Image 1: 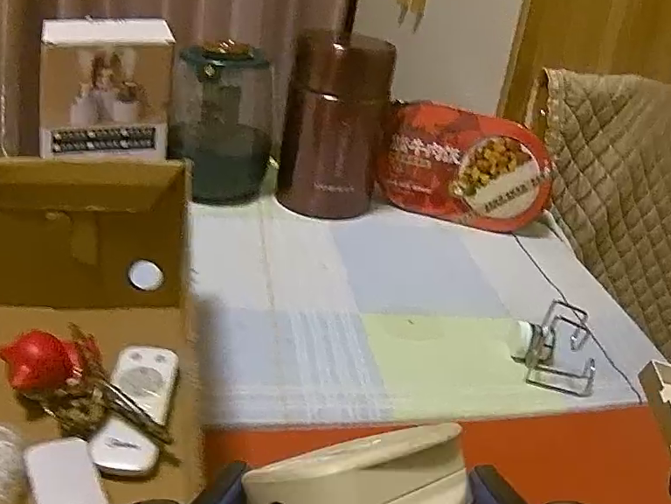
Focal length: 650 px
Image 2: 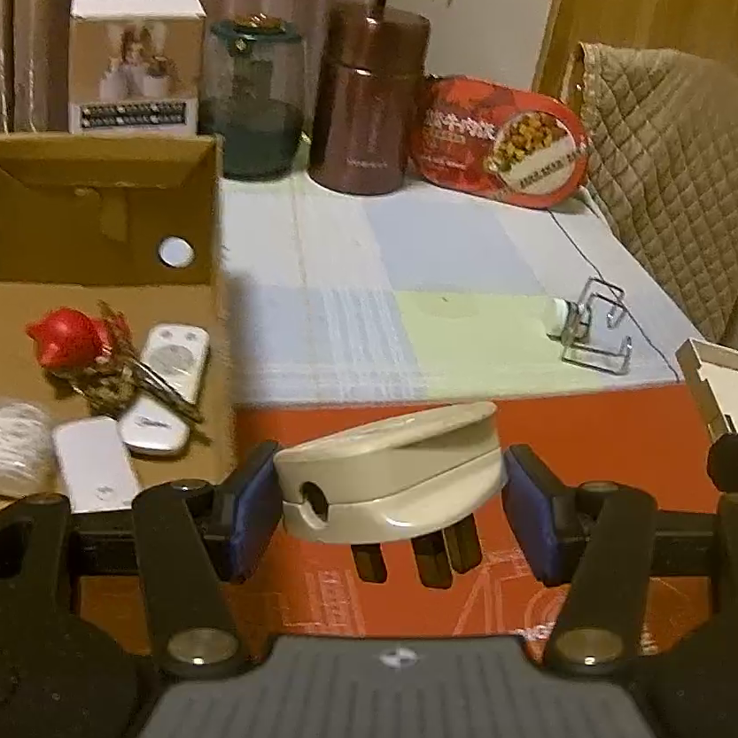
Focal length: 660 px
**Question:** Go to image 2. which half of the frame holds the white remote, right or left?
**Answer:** left

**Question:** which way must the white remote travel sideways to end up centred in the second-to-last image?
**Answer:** right

